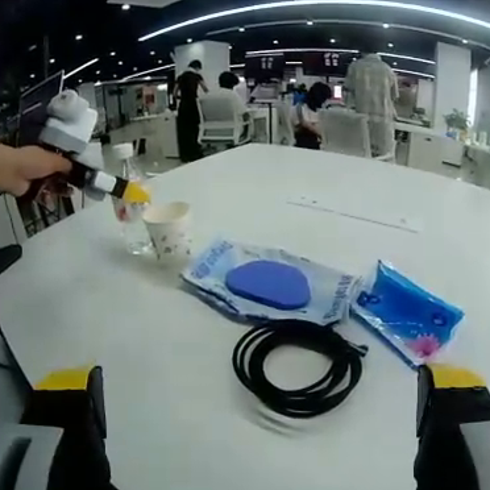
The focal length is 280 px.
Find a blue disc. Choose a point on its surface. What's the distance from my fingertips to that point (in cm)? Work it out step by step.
Where the fingertips would meet: at (281, 363), depth ≈ 12.8 cm
Blue disc: at (270, 282), depth ≈ 34.8 cm
Forward = object depth − fingertip depth = 34.8 − 12.8 = 22.0 cm
Right of the fingertips ≈ 0.4 cm
Down from the fingertips ≈ -1.5 cm
Total distance = √(forward² + right² + down²) = √(22.0² + 0.4² + (-1.5)²) = 22.1 cm
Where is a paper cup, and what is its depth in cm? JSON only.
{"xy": [167, 221], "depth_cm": 35.2}
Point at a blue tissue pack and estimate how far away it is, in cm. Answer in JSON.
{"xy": [414, 320], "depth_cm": 27.2}
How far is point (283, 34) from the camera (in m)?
4.39
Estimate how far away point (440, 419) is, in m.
0.06
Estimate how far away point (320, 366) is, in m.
0.25
